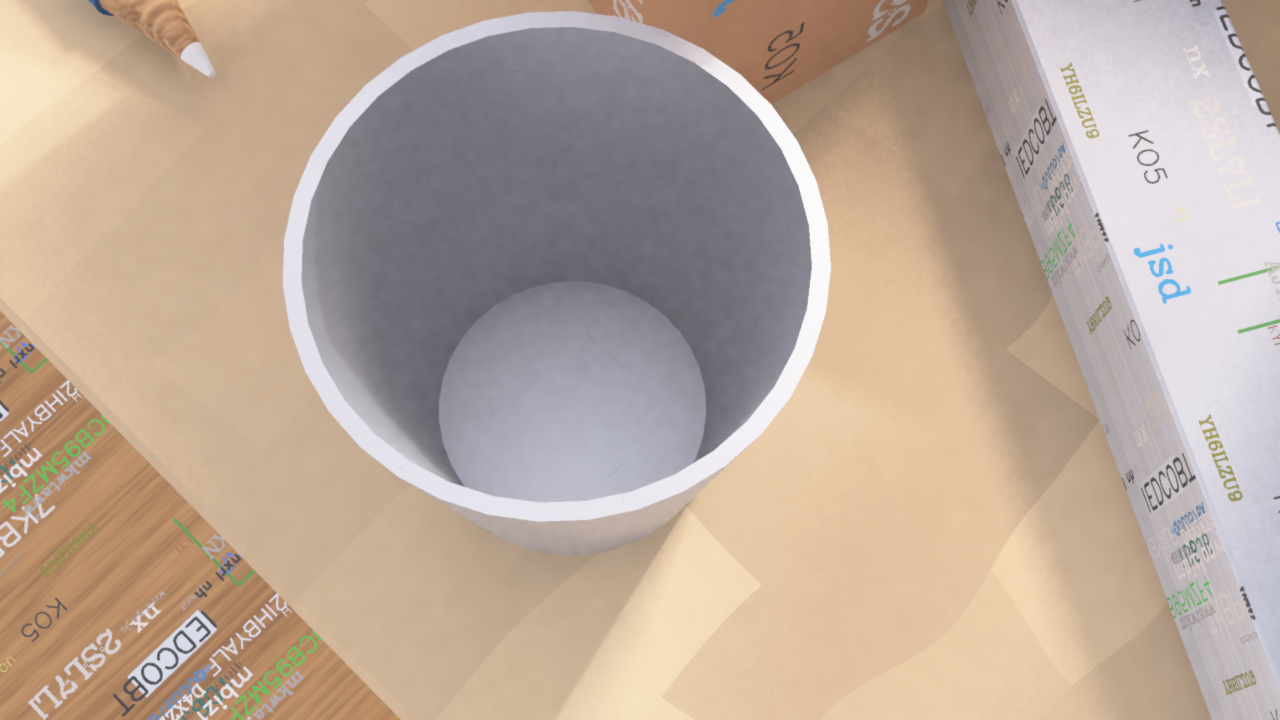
[request] Need depth of the cup at x=557, y=274 from the camera.
[reply] 36.8 centimetres
[request] Need depth of the point at x=326, y=361 from the camera.
[reply] 27.7 centimetres
[request] Need depth of the point at x=778, y=318 from the camera.
[reply] 30.0 centimetres
